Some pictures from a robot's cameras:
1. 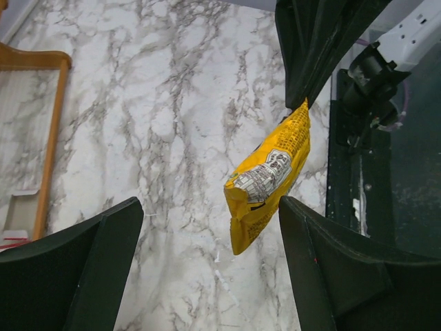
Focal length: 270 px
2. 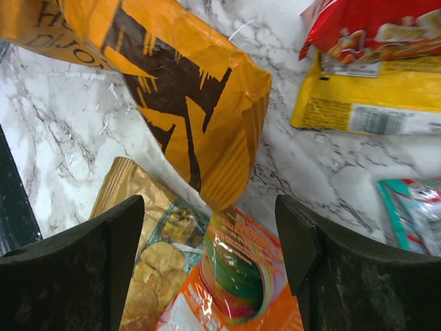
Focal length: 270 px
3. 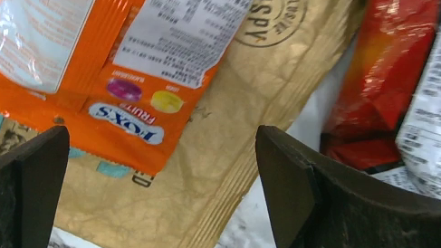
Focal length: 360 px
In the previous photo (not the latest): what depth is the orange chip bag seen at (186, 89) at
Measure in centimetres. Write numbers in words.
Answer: Ten centimetres.
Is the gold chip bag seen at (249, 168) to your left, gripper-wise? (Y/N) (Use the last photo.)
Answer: N.
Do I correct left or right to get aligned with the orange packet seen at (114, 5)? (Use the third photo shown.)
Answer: Left.
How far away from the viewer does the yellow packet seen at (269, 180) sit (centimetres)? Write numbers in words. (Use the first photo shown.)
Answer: Fifteen centimetres.
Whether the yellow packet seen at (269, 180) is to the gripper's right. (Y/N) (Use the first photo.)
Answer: Y.
